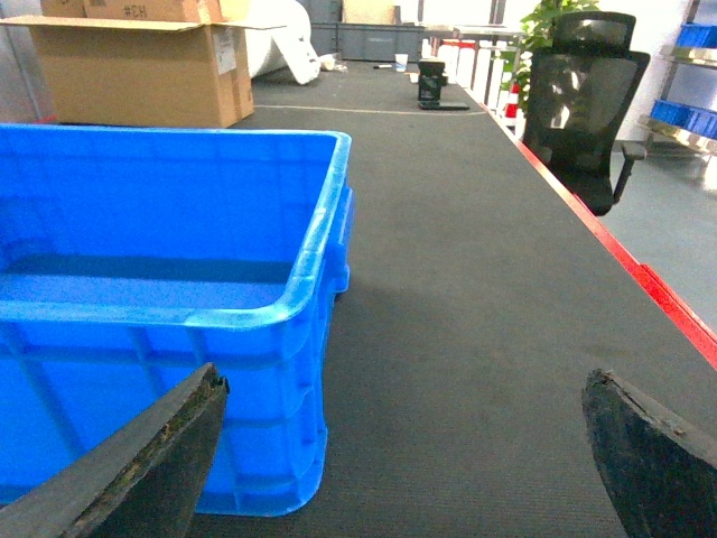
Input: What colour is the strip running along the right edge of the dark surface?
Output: The strip is red.
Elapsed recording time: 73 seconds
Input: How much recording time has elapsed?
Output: 73 seconds
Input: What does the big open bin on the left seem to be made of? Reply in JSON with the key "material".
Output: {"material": "plastic"}
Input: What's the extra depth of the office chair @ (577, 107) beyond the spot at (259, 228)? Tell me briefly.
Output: By about 57.3 inches.
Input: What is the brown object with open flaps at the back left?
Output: It is a cardboard box.
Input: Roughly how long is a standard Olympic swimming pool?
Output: A standard Olympic swimming pool is 50 metres long.
